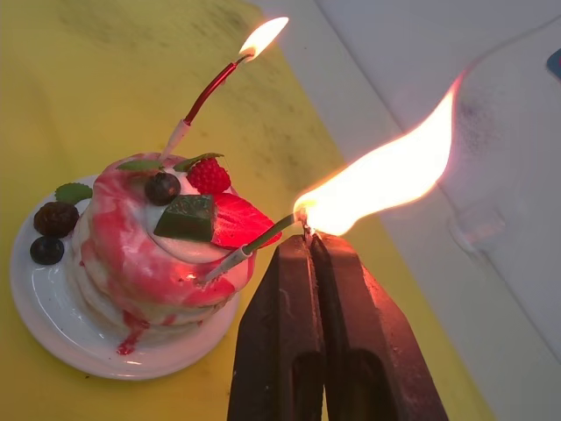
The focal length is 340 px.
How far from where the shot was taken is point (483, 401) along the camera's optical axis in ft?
1.208

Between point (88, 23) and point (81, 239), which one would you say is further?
point (88, 23)

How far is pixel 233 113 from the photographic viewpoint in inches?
13.75

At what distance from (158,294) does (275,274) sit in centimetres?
8.1

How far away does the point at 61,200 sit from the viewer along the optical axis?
183mm

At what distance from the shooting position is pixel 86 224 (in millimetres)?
149

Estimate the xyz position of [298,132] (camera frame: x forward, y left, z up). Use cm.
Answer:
(40.3, -2.2, 9.1)

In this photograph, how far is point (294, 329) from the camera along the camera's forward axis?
6.2 centimetres

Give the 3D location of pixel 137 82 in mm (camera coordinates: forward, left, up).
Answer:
(295, 123, 110)

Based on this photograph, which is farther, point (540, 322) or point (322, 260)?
point (540, 322)

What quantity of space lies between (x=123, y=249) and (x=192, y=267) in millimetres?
28

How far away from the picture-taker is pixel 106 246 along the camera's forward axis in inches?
5.36

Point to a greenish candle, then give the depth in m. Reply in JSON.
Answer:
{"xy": [263, 237], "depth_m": 0.125}

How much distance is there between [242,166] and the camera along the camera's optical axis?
1.029 feet

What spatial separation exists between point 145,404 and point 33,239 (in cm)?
10.0

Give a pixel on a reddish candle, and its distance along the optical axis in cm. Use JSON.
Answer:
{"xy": [206, 93], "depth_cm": 15.3}

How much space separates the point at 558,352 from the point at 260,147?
0.580 meters

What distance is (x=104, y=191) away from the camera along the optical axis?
145mm
